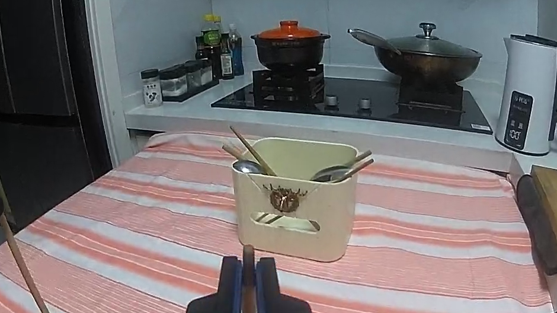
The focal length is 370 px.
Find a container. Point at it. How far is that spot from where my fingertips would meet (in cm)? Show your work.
Where the fingertips would meet: pixel (249, 270), depth ≈ 12.9 cm
Container: pixel (293, 216), depth ≈ 47.1 cm
Ahead = object depth - fingertip depth = 47.1 - 12.9 = 34.2 cm
Right of the fingertips ≈ 6.1 cm
Down from the fingertips ≈ 2.3 cm
Total distance = √(ahead² + right² + down²) = √(34.2² + 6.1² + 2.3²) = 34.8 cm
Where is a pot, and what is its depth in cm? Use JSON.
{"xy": [422, 58], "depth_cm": 79.0}
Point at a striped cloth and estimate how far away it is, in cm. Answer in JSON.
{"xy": [435, 274], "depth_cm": 42.6}
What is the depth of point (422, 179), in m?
0.661
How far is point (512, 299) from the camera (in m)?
0.349
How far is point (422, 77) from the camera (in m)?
0.844
